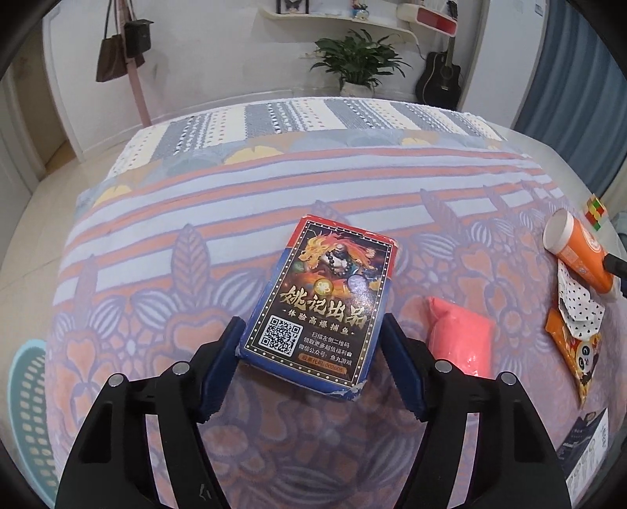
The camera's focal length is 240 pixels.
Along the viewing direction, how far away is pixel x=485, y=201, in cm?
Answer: Approximately 19.9 cm.
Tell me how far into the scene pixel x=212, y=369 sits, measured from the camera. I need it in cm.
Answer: Approximately 7.5 cm.
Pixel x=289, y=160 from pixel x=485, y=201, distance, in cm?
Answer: Approximately 20.2 cm.
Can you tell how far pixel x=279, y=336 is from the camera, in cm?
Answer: Approximately 9.9 cm.
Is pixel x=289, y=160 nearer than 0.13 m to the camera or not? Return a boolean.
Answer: False
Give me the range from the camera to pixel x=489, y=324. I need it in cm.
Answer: Approximately 10.9 cm.
